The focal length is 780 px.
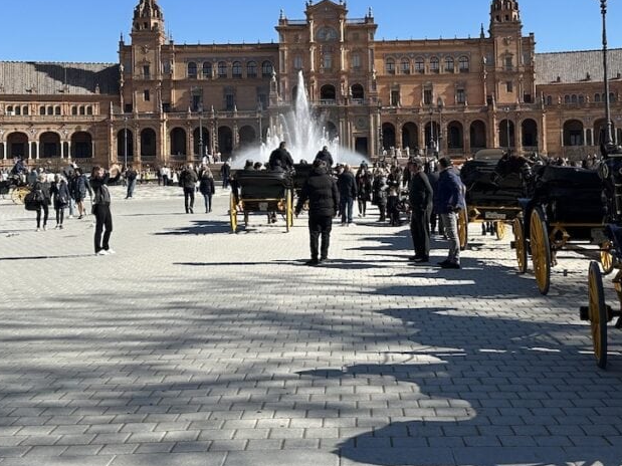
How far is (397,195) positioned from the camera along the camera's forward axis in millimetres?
22904

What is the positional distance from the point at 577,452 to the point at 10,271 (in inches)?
456

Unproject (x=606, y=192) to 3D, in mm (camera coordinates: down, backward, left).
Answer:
(-405, -7657, -2937)

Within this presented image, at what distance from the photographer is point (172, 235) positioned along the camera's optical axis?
2050cm

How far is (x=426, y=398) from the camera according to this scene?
5446 millimetres

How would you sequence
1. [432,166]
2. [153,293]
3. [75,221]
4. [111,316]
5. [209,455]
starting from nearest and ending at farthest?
[209,455] → [111,316] → [153,293] → [432,166] → [75,221]

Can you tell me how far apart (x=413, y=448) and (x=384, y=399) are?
1.01m

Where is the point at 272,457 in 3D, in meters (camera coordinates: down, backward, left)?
(1.25, -4.35, 0.21)

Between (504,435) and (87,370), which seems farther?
(87,370)

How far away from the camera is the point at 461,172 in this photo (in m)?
15.6

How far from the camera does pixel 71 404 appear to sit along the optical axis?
5.54 m

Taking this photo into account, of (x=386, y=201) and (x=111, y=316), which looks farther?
(x=386, y=201)

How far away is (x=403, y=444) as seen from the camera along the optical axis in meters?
4.51

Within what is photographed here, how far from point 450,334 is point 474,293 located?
2683 mm

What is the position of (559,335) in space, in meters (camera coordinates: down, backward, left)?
(0.99, -7.49, -2.40)

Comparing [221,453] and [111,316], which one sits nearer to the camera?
[221,453]

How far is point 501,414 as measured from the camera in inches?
198

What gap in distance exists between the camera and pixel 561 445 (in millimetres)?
4431

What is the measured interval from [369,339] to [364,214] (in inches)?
793

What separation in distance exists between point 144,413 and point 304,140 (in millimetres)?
69533

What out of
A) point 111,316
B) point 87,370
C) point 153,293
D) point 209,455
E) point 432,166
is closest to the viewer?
point 209,455

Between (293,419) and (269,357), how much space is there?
183 cm

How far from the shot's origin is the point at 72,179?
32.8 metres
